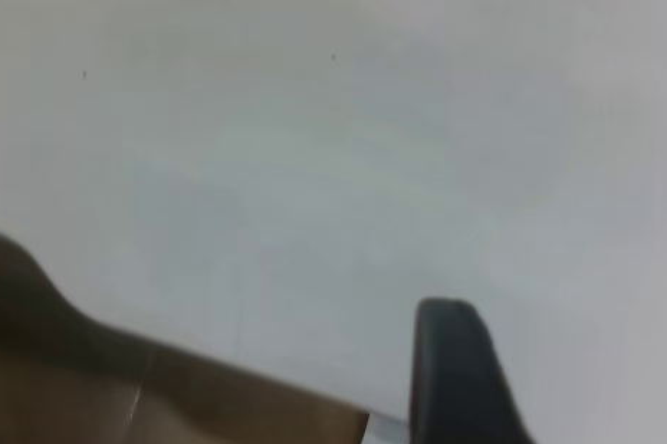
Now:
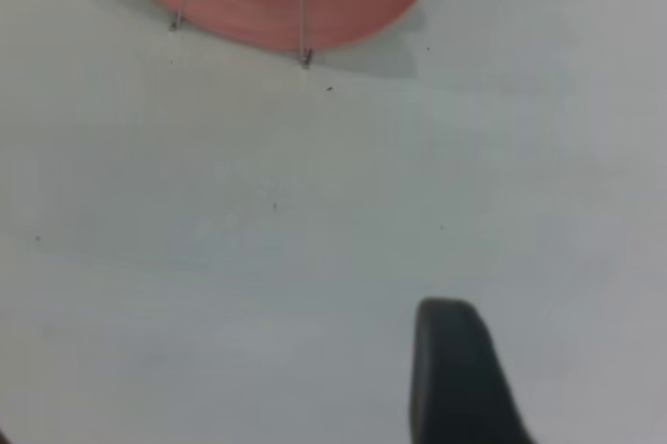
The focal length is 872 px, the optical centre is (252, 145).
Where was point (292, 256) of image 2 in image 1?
[347, 113]
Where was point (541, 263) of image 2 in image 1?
[614, 138]
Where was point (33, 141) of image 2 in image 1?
out of view
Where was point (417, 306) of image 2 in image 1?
[474, 175]
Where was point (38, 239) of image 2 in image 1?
[83, 77]
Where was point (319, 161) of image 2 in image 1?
[385, 12]
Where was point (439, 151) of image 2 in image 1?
[517, 8]
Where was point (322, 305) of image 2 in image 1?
[374, 167]
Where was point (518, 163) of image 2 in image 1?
[603, 26]
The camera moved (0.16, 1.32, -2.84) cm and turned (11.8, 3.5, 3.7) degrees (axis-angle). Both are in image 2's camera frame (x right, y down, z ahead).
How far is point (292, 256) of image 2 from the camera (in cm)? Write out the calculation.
Match in image 1: (347, 113)
Lens distortion: small
Without the rotation = (347, 113) rotated by (-11.8, -3.5, -3.7) degrees = (298, 289)
Shift in y = 289 - 256 = 33 px
Pixels from centre = 289 - 145 = 144 px
Depth = (focal length * move down - pixels from centre * move ahead) / shift = (872 * 1.32 - 144 * (-2.84)) / 33 = (1151.04 - (-408.96)) / 33 = 1560 / 33 = 47.3 cm
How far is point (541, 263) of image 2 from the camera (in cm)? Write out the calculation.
Match in image 1: (614, 138)
Lens distortion: small
Without the rotation = (614, 138) rotated by (-11.8, -3.5, -3.7) degrees = (563, 296)
Shift in y = 296 - 263 = 33 px
Pixels from centre = 296 - 145 = 151 px
Depth = (focal length * move down - pixels from centre * move ahead) / shift = (872 * 1.32 - 151 * (-2.84)) / 33 = (1151.04 - (-428.84)) / 33 = 1579.88 / 33 = 47.9 cm
